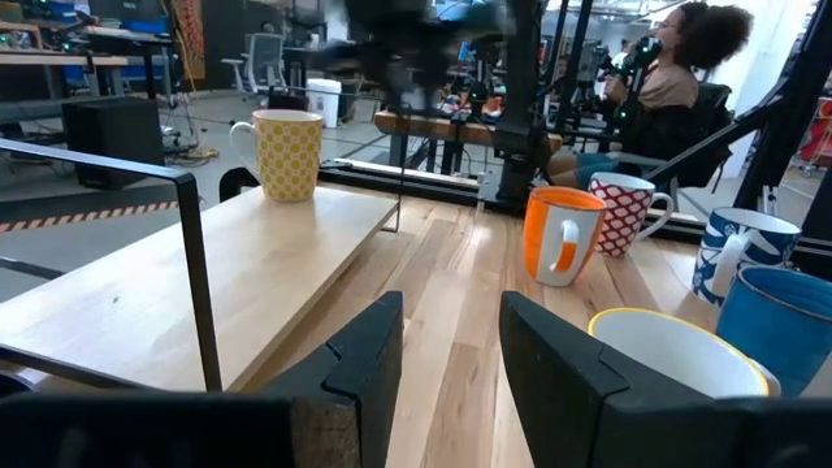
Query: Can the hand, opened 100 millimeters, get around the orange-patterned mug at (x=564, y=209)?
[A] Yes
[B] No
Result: A
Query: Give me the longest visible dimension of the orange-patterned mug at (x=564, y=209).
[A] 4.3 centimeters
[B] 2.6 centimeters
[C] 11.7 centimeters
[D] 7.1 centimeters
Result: C
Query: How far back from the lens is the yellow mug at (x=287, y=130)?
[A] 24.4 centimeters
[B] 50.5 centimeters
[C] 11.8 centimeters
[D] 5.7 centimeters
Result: B
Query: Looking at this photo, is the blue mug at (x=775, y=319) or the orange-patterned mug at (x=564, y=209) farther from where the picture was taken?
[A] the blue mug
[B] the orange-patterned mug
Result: B
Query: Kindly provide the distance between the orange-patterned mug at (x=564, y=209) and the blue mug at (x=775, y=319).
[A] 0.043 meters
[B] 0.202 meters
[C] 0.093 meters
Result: B
